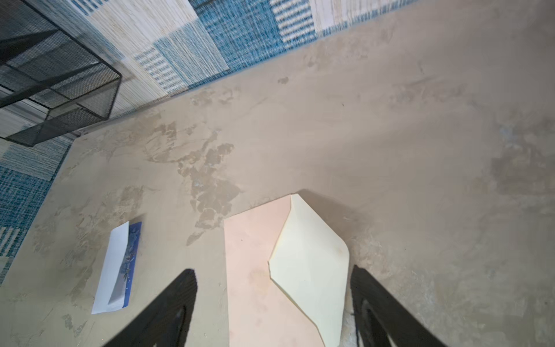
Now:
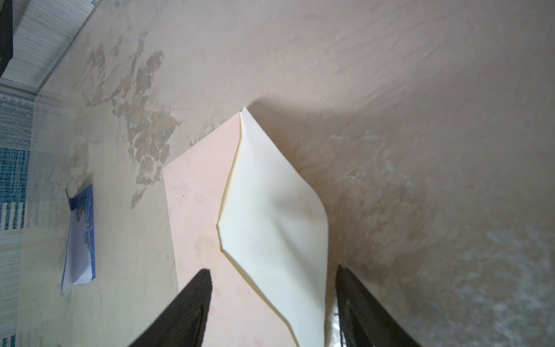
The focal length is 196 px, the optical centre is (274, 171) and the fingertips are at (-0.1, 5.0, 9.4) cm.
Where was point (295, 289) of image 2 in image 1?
[323, 303]
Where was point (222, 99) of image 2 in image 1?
[277, 184]
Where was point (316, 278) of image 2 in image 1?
[339, 295]
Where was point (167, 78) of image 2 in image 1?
[235, 161]
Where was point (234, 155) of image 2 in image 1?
[285, 218]
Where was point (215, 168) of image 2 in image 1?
[270, 224]
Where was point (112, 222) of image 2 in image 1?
[161, 255]
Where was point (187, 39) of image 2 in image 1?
[254, 143]
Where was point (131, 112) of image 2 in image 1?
[198, 175]
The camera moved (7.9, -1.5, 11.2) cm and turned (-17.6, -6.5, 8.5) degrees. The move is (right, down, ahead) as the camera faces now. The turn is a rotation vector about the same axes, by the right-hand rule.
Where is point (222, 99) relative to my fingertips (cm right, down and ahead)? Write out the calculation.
In image 1: (277, 184)
Lens distortion: small
With the camera's turn undone = (277, 184) rotated by (17.6, 6.5, -8.5) degrees = (297, 121)
Shift in x = 297 - 222 = 75 px
Pixels from centre = 297 - 274 = 23 px
Depth = (focal length × move right - pixels from centre × move ahead) / shift = (196 × 7.9 - 23 × 11.2) / 75 = (1548.4 - 257.6) / 75 = 1290.8 / 75 = 17.2 cm
Right of the camera ≈ -4.6 cm
Down from the camera ≈ -5.9 cm
From the fingertips = (right, down, depth) - fingertips = (-4.6, -5.9, 17.2) - (-0.1, 5.0, 9.4) = (-4.5, -10.9, 7.8) cm
Between the fingers? no
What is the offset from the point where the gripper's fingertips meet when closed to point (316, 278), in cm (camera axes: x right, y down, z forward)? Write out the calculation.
In image 1: (339, 295)
Lens distortion: small, but non-square pixels can throw off triangulation
Estimated depth ≈ 11.0 cm
Right of the camera ≈ 2.4 cm
Down from the camera ≈ 5.7 cm
From the fingertips = (right, down, depth) - fingertips = (2.4, 5.7, 11.0) - (-0.1, 5.0, 9.4) = (2.5, 0.7, 1.6) cm
Between the fingers? maybe
